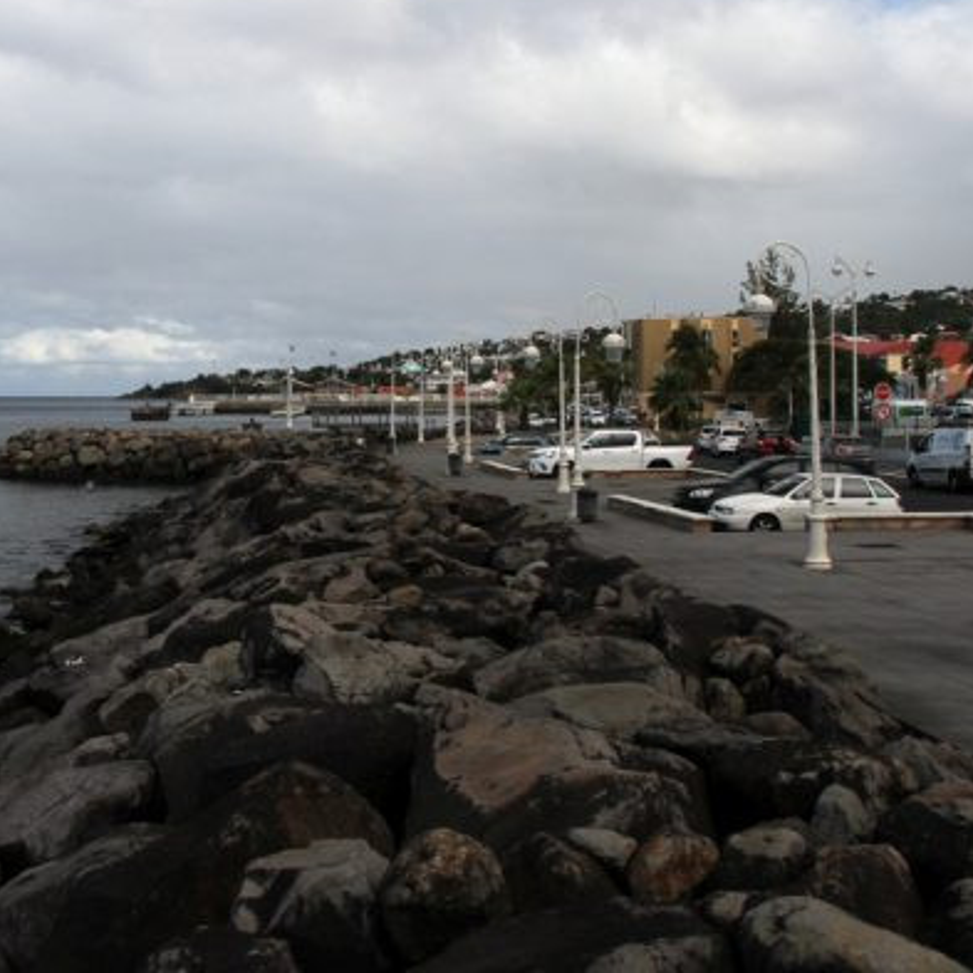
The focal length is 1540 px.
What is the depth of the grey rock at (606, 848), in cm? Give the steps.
Opposite edges: (569, 829), (629, 862)
Actual size ≈ 29.4 cm
Size in pixels = sqrt((629 - 569)^2 + (862 - 829)^2) = 68 px
Distance = focal length * actual size / size in pixels = 1540 * 29.4 / 68 = 665.8 cm
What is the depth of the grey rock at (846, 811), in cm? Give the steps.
Opposite edges: (809, 823), (875, 823)
Actual size ≈ 30.4 cm
Size in pixels = 875 - 809 = 66 px
Distance = focal length * actual size / size in pixels = 1540 * 30.4 / 66 = 709.3 cm
